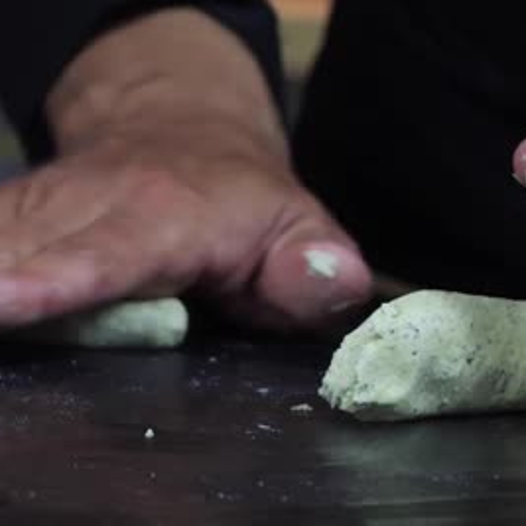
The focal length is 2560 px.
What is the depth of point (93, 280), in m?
0.878
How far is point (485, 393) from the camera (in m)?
0.820
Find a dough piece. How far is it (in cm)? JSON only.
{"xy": [119, 328], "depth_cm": 89.3}
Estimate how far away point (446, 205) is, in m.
1.053
